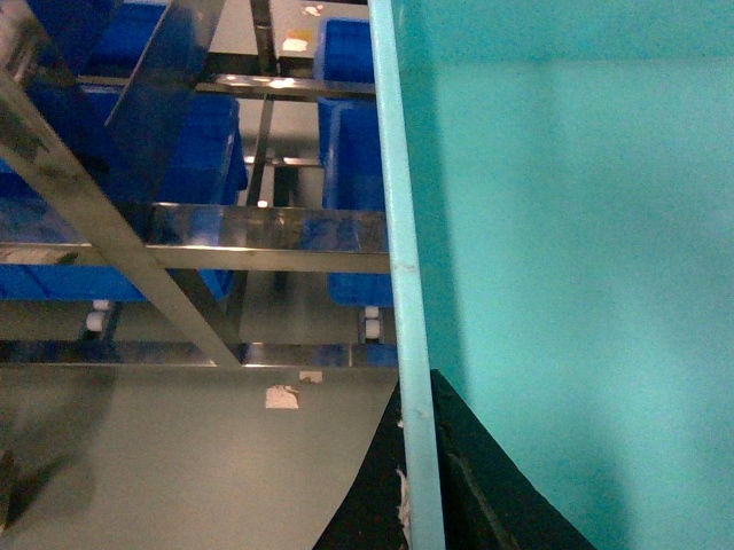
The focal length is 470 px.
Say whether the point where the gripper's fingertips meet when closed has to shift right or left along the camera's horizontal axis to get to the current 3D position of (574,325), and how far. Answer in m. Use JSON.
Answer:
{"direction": "right", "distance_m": 0.064}

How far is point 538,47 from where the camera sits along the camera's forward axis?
0.626 feet

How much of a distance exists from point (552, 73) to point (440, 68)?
0.155ft

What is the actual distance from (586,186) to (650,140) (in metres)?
0.036

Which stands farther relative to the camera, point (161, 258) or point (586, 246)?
point (161, 258)

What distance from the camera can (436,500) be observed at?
0.240ft

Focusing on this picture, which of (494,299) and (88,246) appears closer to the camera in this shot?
(494,299)

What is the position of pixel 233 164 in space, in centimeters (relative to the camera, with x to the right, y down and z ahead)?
(-23.0, -19.5, 75.8)

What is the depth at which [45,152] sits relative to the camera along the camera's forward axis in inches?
9.15

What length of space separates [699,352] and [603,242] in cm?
5.3

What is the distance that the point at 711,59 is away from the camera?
0.201m

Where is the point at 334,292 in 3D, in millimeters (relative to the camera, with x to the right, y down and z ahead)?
(-64, 12, 726)

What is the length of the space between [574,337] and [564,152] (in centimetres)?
7.5

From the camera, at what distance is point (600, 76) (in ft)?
0.644

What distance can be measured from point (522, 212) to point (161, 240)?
249 mm

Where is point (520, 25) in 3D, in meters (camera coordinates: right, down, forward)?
(0.056, -0.101, 0.181)

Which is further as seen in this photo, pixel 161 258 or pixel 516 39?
pixel 161 258

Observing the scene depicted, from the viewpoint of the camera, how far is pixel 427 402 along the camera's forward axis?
0.256 ft

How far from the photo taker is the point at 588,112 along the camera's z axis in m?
0.193

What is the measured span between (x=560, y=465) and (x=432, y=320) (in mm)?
65

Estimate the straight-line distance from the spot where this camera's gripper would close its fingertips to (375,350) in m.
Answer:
0.622

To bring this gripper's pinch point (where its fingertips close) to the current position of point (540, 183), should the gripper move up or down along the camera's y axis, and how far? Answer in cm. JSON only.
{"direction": "up", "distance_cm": 6.3}

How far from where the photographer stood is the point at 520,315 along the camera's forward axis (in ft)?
0.558

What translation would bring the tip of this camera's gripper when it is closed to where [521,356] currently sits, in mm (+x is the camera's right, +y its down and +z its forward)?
(43, 3, 66)

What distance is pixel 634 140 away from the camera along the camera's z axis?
191 mm
